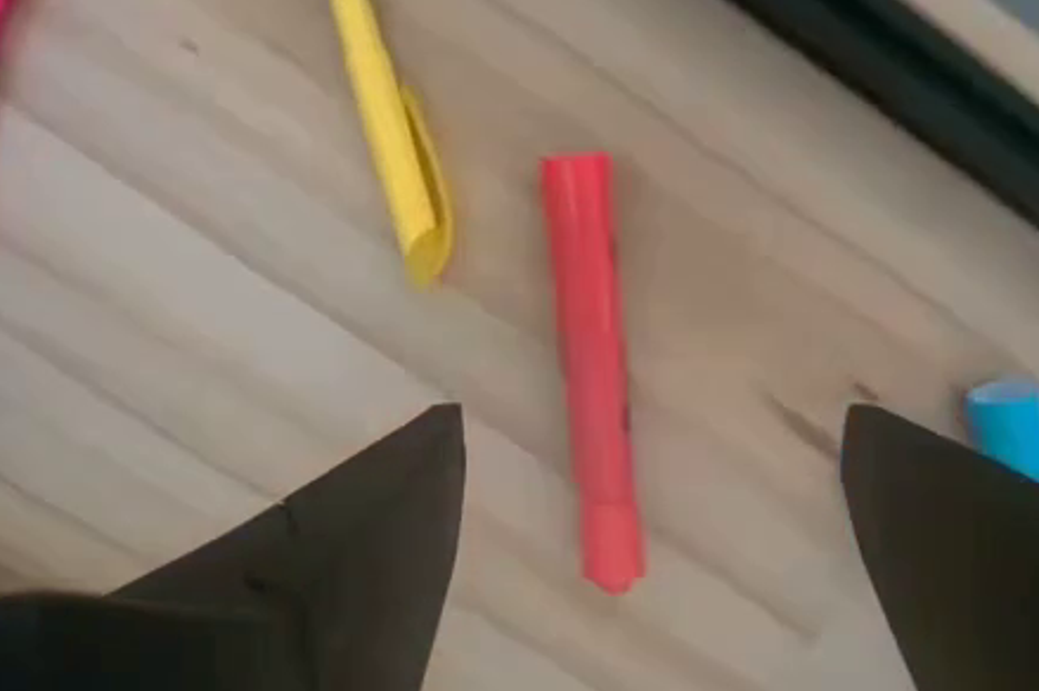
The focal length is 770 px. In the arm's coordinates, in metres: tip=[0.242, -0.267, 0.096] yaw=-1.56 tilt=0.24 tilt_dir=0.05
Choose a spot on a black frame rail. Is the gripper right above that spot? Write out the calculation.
Black frame rail: at (973, 114)
Where the gripper would land: (629, 335)
Offset right in the image ≈ 0.088 m
Offset up in the image ≈ 0.058 m
Image right, in the arm's axes = (cos(yaw), sin(yaw)) = (cos(-1.56), sin(-1.56)) = (0.011, -1.000)
Image up, in the arm's axes = (-sin(yaw), cos(yaw)) = (1.000, 0.011)
Move = offset right * image right + offset up * image up = 0.088 * (0.011, -1.000) + 0.058 * (1.000, 0.011) = (0.059, -0.087) m
New position = tip + move = (0.242, -0.267) + (0.059, -0.087) = (0.301, -0.354) m
Length of the move = sqrt(0.059^2 + (-0.087)^2) = 0.105 m
Lined up (within 0.02 m)? 0.105 >= 0.02, so no
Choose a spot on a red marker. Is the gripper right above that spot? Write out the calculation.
Red marker: at (590, 434)
Where the gripper would land: (629, 335)
Offset right in the image ≈ -0.010 m
Offset up in the image ≈ -0.027 m
Image right, in the arm's axes = (cos(yaw), sin(yaw)) = (cos(-1.56), sin(-1.56)) = (0.011, -1.000)
Image up, in the arm's axes = (-sin(yaw), cos(yaw)) = (1.000, 0.011)
Move = offset right * image right + offset up * image up = -0.010 * (0.011, -1.000) + (-0.027) * (1.000, 0.011) = (-0.027, 0.010) m
New position = tip + move = (0.242, -0.267) + (-0.027, 0.010) = (0.215, -0.257) m
Length of the move = sqrt((-0.027)^2 + 0.010^2) = 0.029 m
Lined up (within 0.02 m)? 0.029 >= 0.02, so no
